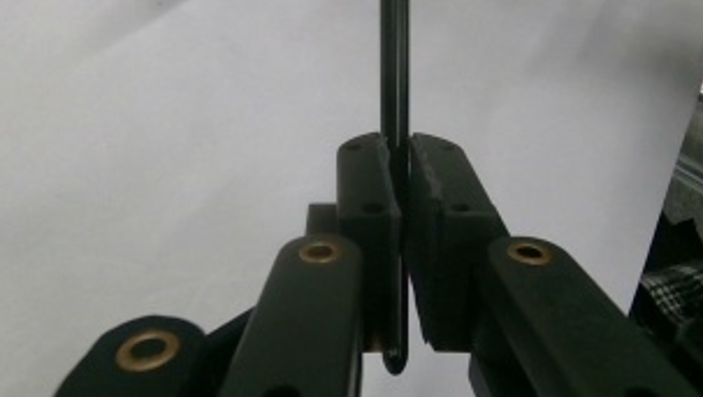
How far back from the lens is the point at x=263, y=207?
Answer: 21.3 centimetres
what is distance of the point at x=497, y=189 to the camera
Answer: 24.2 centimetres
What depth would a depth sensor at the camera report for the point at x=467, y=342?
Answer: 9.1 centimetres
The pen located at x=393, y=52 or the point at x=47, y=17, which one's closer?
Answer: The pen located at x=393, y=52
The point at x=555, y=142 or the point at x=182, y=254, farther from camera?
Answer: The point at x=555, y=142
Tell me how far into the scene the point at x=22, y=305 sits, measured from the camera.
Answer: 17.3 centimetres
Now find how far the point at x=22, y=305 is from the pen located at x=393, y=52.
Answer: 15.2 centimetres
